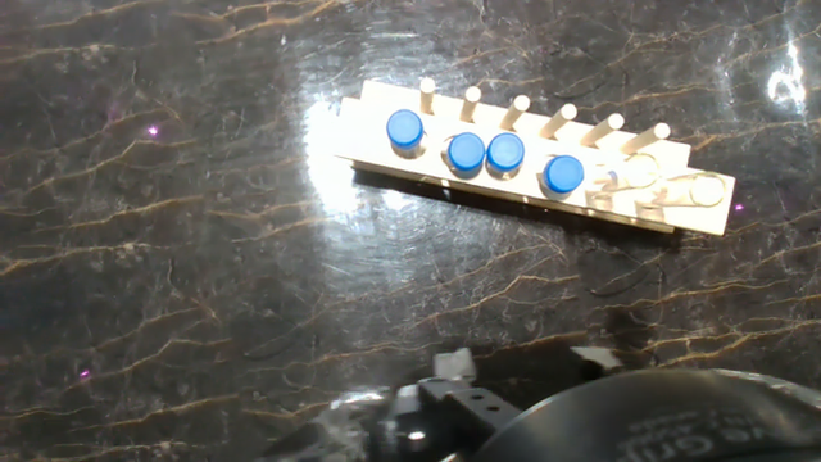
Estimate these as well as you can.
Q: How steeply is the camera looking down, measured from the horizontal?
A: 89°.
